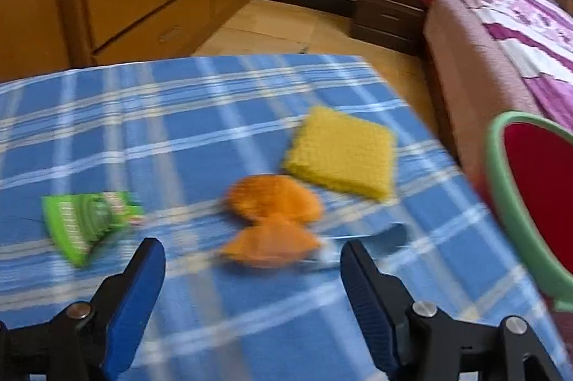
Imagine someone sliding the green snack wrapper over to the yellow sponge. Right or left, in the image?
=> Right
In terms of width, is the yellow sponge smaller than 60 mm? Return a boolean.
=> False
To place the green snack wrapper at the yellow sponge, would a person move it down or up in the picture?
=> Up
